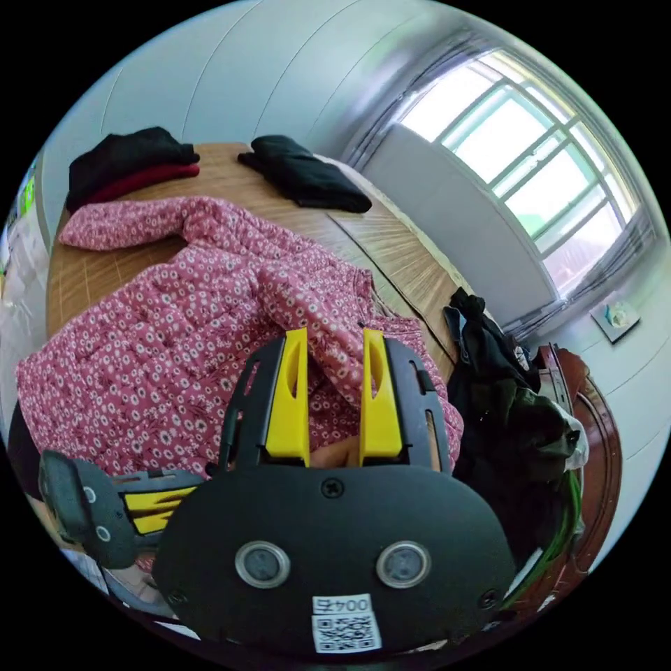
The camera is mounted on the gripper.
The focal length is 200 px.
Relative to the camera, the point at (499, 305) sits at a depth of 174.5cm.
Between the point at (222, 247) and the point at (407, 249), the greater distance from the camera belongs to the point at (407, 249).
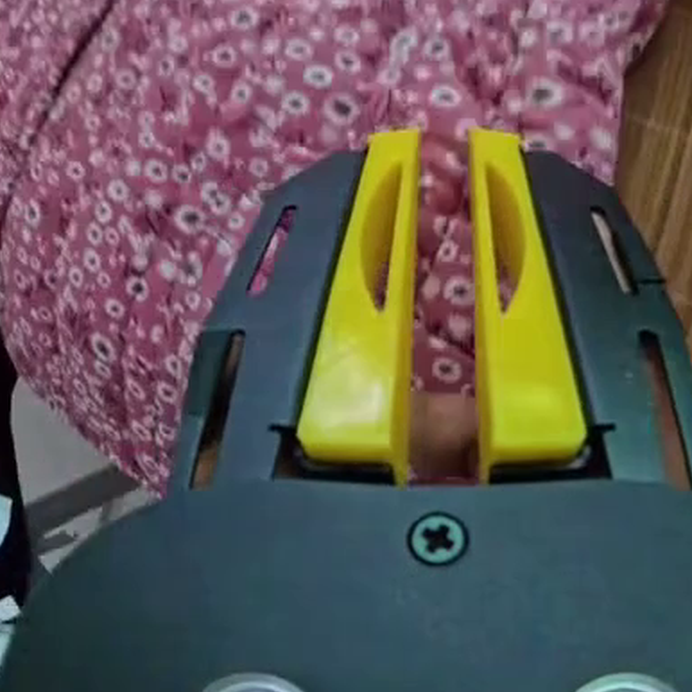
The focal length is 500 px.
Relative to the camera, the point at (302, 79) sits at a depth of 20.4cm.
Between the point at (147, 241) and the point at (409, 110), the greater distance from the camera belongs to the point at (147, 241).
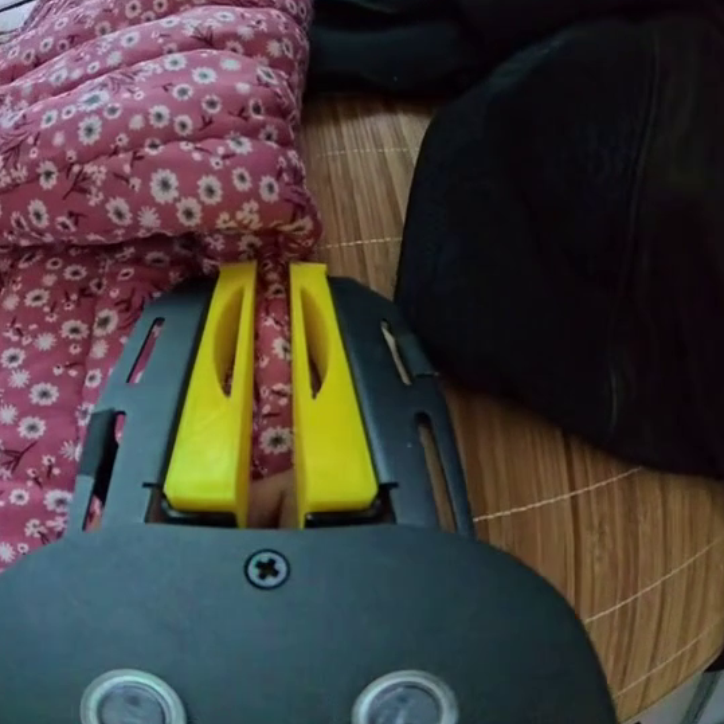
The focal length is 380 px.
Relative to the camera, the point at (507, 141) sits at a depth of 16.9cm.
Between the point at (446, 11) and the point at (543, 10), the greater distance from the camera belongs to the point at (446, 11).
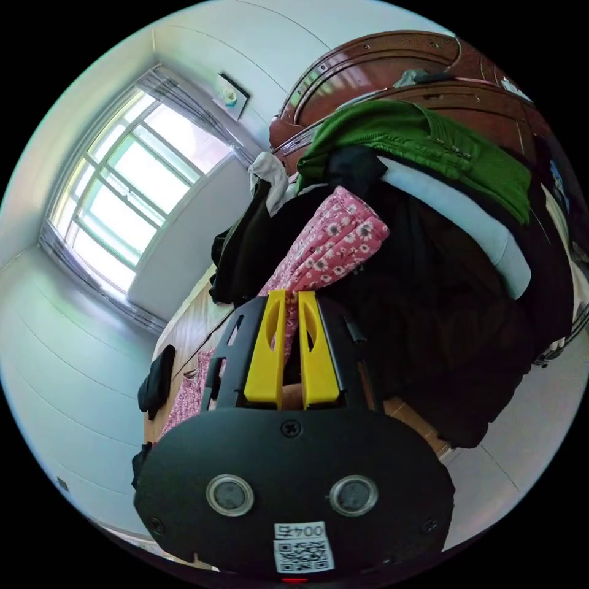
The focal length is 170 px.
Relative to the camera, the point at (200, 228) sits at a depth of 196.3cm.
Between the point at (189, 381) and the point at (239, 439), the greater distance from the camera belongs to the point at (189, 381).
